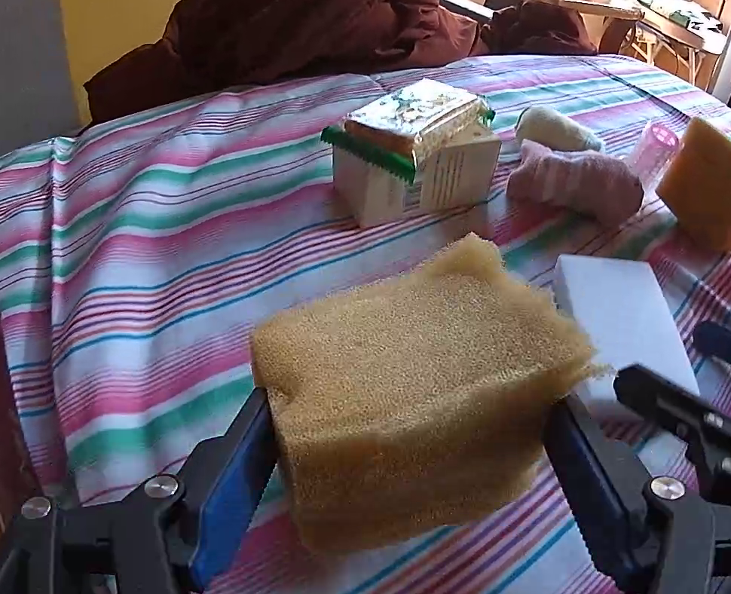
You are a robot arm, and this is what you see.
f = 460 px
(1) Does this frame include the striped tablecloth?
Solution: Yep
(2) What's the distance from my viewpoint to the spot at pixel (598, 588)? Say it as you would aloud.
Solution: Five inches
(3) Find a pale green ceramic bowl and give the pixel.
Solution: Not in view
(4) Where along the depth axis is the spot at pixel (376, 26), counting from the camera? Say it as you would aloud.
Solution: Sixteen inches
